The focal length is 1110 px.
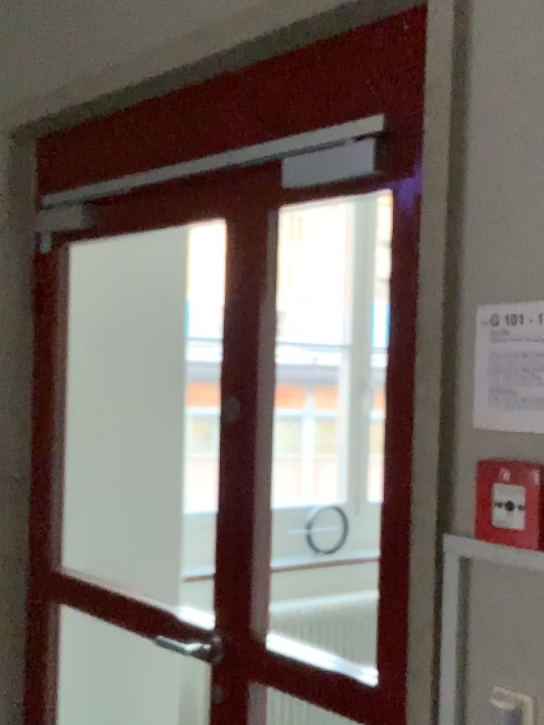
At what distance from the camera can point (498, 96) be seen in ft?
6.01

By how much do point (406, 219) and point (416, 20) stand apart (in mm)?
383

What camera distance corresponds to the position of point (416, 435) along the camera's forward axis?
6.29 ft

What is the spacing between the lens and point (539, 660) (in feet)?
5.67

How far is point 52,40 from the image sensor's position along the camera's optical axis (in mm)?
3089

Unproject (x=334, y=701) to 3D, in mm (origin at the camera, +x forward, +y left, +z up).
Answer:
(2157, -123, -667)

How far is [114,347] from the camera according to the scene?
12.4 ft

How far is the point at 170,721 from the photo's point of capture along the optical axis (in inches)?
152

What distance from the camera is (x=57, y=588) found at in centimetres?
306

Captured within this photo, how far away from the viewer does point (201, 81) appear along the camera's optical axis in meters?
2.61

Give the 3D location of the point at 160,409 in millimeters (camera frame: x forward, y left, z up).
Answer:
(3829, 387, -163)

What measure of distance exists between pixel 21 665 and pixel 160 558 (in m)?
0.71

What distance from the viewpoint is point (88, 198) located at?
2.99 meters

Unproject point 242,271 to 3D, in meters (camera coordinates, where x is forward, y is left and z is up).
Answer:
(2.47, 0.07, 0.20)

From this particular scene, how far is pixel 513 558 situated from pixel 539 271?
0.46 meters
